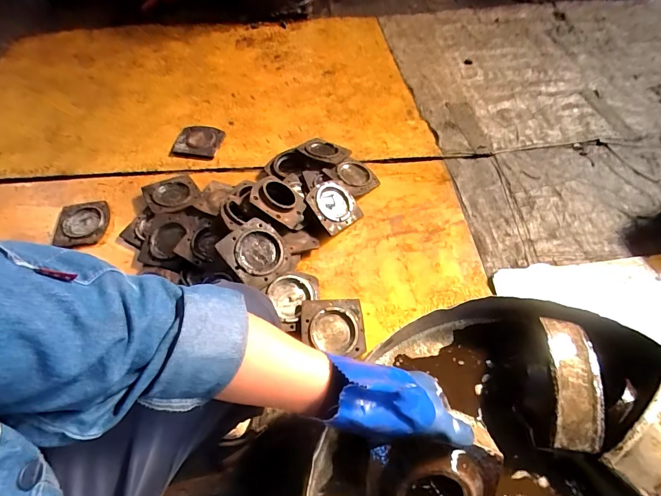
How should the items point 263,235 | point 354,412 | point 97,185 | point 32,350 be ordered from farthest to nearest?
point 97,185 → point 263,235 → point 354,412 → point 32,350

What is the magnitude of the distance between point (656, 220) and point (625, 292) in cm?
33.7

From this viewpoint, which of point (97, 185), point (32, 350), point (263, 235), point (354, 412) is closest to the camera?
point (32, 350)

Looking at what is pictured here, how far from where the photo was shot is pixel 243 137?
4.357 ft

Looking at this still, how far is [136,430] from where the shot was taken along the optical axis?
0.342m

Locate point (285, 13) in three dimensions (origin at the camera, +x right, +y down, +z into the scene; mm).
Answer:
(-289, -1491, 2264)

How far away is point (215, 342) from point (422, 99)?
1.382 m

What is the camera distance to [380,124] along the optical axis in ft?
4.475

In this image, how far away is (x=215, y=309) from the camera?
310mm

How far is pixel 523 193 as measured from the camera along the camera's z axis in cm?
112.8

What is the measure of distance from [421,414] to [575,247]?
914 mm

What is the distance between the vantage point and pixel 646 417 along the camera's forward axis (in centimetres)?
41.5

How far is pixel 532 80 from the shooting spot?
1.529 meters

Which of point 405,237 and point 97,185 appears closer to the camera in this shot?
point 405,237

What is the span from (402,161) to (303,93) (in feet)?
1.871

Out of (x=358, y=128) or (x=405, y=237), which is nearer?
(x=405, y=237)

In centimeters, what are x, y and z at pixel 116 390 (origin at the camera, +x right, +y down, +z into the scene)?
(-16.8, 11.2, 27.9)

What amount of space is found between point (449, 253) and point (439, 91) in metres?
0.784

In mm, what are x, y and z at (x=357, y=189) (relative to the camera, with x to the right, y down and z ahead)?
(82, -177, 1069)

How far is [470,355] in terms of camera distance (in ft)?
1.679

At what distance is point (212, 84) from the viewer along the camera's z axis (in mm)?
1644

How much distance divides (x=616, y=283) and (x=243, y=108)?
1.394 metres

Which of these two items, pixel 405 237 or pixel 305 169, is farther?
pixel 305 169
